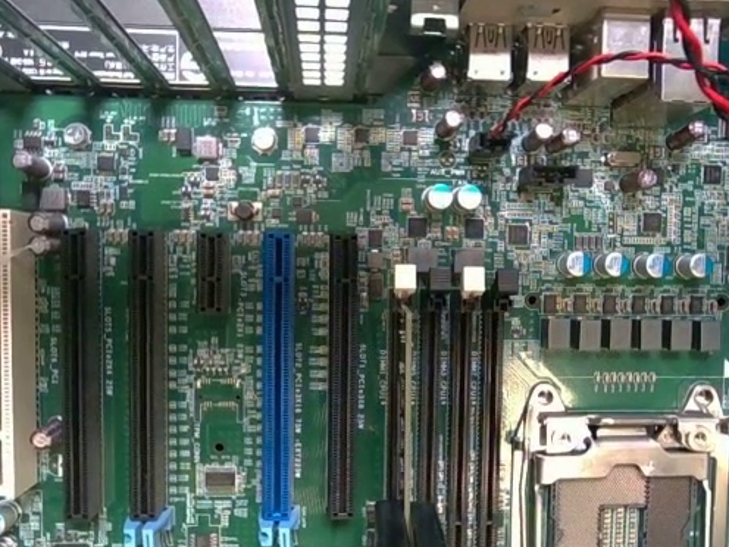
please estimate depth for the cpu socket located at (622, 494)
=> Its depth is about 19.2 centimetres.
How far does pixel (62, 156) sit from the cpu socket located at (622, 494)?
=> 21.5 centimetres
What is the distance between the camera and pixel (722, 84)?
=> That's 19.6 centimetres.
If I'm looking through this camera, how far away is pixel (230, 425)?
=> 18.7 centimetres.
Estimate how far from the lens pixel (62, 156) is.
=> It's roughly 18.4 centimetres from the lens.
Distance of pixel (609, 437) from the lens?
=> It's 19.2 centimetres away.
Pixel (706, 368) is how far from the camera?
=> Maybe 19.7 centimetres.
What's the straight distance from pixel (706, 368) over to pixel (651, 316)?
=> Around 2.7 centimetres, point to point.
